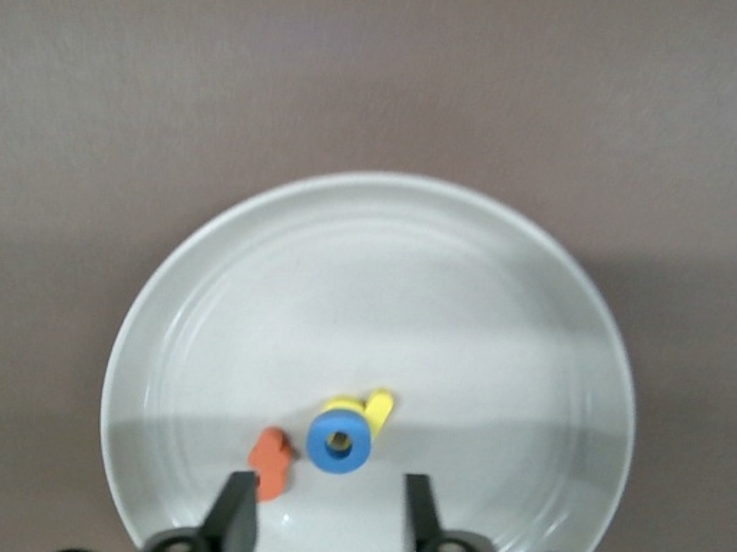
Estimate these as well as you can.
[request] Which of the spot at pixel <2, 548> or the spot at pixel <305, 201> is the shorter distance from the camera?
[reply] I'd say the spot at pixel <305, 201>.
[request] What's the camera depth reading for the spot at pixel <107, 140> (centimeters)?
[reply] The camera is 21.0 cm from the spot at pixel <107, 140>.
[request] Compute the depth of the spot at pixel <671, 401> in camera coordinates. [centimeters]
[reply] Around 23.0 cm.
[request] What's the distance from my viewpoint to the spot at pixel <271, 56> (centimeters)?
[reply] Roughly 20.6 cm.
[request] What's the as-the-crow-flies distance from the spot at pixel <107, 140> to the spot at pixel <671, 401> (centimeters)?
[reply] About 24.8 cm, straight-line.
[request] What's the distance to the spot at pixel <153, 368> from the camera position (centimeters)?
[reply] I'd say 20.7 cm.
[request] Depth estimate for the spot at pixel <600, 358>, please. [centimeters]
[reply] Somewhere near 20.4 cm.
[request] Please give distance of the spot at pixel <2, 548> from the spot at pixel <600, 358>. [centimeters]
[reply] Roughly 26.5 cm in a straight line.
